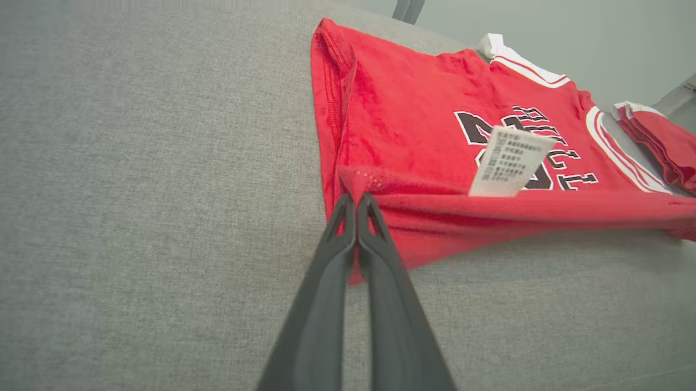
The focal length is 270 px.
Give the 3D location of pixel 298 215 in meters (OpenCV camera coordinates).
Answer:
(-0.032, 0.018, 0.170)

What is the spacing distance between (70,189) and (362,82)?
0.714 ft

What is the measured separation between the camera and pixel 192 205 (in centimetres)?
15.6

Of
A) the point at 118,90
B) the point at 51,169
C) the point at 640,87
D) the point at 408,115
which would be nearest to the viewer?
the point at 51,169

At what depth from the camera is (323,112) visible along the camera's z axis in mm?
216

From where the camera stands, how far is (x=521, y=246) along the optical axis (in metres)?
0.206

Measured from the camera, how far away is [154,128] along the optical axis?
0.172 meters

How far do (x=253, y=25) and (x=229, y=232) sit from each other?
0.221 m

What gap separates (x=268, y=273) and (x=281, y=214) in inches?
1.42

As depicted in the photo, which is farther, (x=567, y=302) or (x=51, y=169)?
(x=567, y=302)

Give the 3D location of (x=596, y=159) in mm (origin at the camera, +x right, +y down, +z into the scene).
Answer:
(268, -32, 277)

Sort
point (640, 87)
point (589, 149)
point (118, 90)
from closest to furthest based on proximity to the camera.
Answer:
point (118, 90)
point (589, 149)
point (640, 87)

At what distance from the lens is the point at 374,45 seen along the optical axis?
27.0 centimetres

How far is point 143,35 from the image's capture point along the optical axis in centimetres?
21.6

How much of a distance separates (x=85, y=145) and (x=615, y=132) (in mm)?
575

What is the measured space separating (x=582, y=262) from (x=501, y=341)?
0.114 meters

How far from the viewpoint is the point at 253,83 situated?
216mm

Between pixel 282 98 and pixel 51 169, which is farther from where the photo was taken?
pixel 282 98

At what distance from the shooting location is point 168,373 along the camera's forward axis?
12.3 centimetres

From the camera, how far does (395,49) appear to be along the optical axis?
0.936 ft

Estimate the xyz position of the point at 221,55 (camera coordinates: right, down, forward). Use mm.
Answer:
(-109, -114, 224)

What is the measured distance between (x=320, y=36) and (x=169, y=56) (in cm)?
13.9

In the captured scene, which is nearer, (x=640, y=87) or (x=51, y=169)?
(x=51, y=169)
